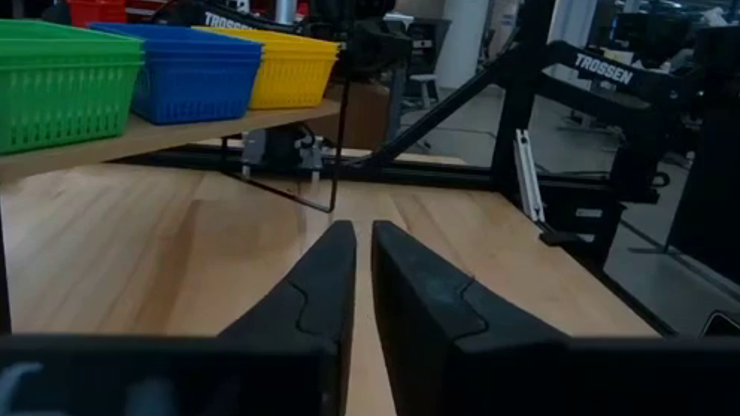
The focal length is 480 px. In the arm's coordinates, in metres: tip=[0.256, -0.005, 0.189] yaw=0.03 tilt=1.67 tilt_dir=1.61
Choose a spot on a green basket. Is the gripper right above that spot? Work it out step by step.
Green basket: pixel (48, 73)
Where the gripper would land: below the image
Gap right in the image ≈ -0.185 m
Gap up in the image ≈ 0.200 m
Image right, in the arm's axes = (cos(yaw), sin(yaw)) = (cos(0.03), sin(0.03)) = (1.000, 0.030)
Image up, in the arm's axes = (-sin(yaw), cos(yaw)) = (-0.030, 1.000)
Move = gap right × image right + gap up × image up = -0.185 × (1.000, 0.030) + 0.200 × (-0.030, 1.000) = (-0.191, 0.194) m
New position = tip + move = (0.256, -0.005) + (-0.191, 0.194) = (0.065, 0.189) m
Length of the move = √((-0.191)² + 0.194²) = 0.272 m
Lined up (within 0.02 m)? 0.272 ≥ 0.02, so no
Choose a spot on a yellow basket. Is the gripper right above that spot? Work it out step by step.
Yellow basket: pixel (297, 55)
Where the gripper would land: below the image
Gap right in the image ≈ -0.045 m
Gap up in the image ≈ 0.409 m
Image right, in the arm's axes = (cos(yaw), sin(yaw)) = (cos(0.03), sin(0.03)) = (1.000, 0.030)
Image up, in the arm's axes = (-sin(yaw), cos(yaw)) = (-0.030, 1.000)
Move = gap right × image right + gap up × image up = -0.045 × (1.000, 0.030) + 0.409 × (-0.030, 1.000) = (-0.057, 0.408) m
New position = tip + move = (0.256, -0.005) + (-0.057, 0.408) = (0.199, 0.403) m
Length of the move = √((-0.057)² + 0.408²) = 0.412 m
Lined up (within 0.02 m)? 0.412 ≥ 0.02, so no
